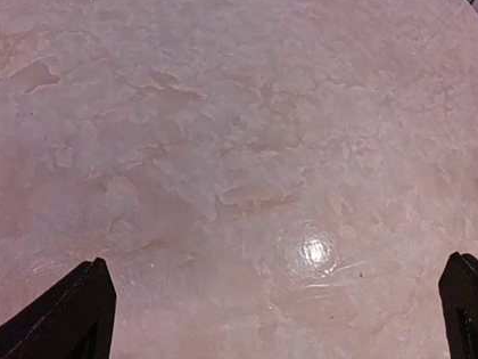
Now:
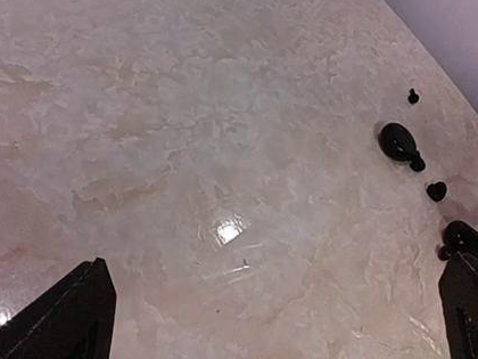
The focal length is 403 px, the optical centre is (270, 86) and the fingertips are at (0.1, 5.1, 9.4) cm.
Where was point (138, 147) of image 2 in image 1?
[276, 161]
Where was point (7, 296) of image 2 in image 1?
[143, 283]
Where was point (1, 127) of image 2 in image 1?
[150, 129]
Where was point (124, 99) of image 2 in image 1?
[265, 116]
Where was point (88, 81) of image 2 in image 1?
[232, 95]
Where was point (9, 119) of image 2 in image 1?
[158, 122]
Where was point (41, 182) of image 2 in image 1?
[186, 184]
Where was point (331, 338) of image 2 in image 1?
[425, 354]
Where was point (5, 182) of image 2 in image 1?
[151, 180]
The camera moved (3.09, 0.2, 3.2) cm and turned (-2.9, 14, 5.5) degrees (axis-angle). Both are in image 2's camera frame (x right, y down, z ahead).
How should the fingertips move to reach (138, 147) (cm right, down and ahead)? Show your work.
Match in image 1: (276, 161)
Lens distortion: too large to triangulate
Depth ≈ 29.6 cm
Right of the camera ≈ -10.2 cm
Down from the camera ≈ 4.7 cm
Offset = (right, down, depth) − fingertips = (-10.2, 4.7, 29.6) − (0.1, 5.1, 9.4) = (-10.3, -0.4, 20.2) cm
Between the fingers? no
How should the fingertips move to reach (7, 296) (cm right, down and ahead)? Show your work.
Match in image 1: (143, 283)
Lens distortion: too large to triangulate
Depth ≈ 17.8 cm
Right of the camera ≈ -15.5 cm
Down from the camera ≈ 12.3 cm
Offset = (right, down, depth) − fingertips = (-15.5, 12.3, 17.8) − (0.1, 5.1, 9.4) = (-15.6, 7.2, 8.4) cm
Between the fingers? no
